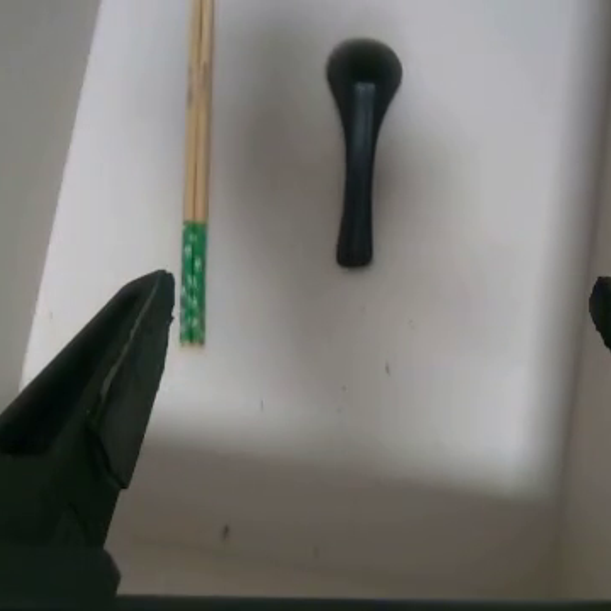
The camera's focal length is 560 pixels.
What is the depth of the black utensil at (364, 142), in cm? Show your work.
Real size: about 13.7 cm
Edges: (364, 39), (364, 265)
Apparent size = 265 - 39 = 226 px
Depth = focal length * real size / apparent size = 560 * 13.7 / 226 = 33.9 cm
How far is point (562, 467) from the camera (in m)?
0.313
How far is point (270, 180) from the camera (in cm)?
34.5
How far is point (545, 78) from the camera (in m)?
0.337
